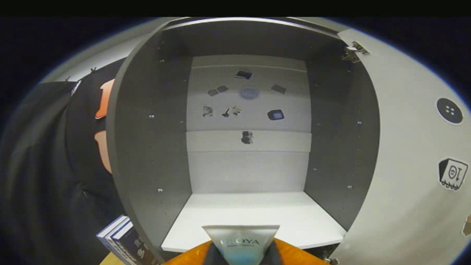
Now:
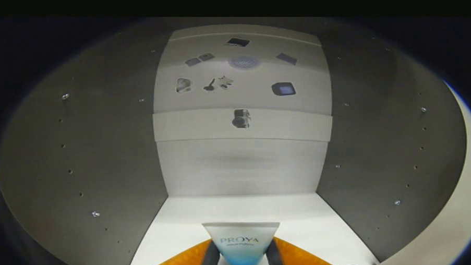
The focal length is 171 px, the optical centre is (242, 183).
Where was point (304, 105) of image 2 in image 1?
[290, 126]
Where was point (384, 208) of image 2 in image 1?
[346, 193]
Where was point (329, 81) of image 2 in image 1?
[310, 104]
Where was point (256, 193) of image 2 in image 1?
[258, 192]
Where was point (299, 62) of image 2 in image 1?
[287, 91]
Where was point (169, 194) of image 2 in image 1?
[193, 192]
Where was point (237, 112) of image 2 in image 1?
[244, 133]
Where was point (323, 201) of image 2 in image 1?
[309, 197]
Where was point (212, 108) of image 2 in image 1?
[227, 130]
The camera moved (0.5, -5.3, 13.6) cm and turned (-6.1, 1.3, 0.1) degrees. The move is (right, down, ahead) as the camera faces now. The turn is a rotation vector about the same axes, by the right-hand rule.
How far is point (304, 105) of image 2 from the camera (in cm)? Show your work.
In image 1: (290, 126)
Lens distortion: too large to triangulate
Depth ≈ 30.1 cm
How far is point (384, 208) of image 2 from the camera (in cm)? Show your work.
In image 1: (346, 193)
Lens distortion: too large to triangulate
Depth ≈ 18.3 cm
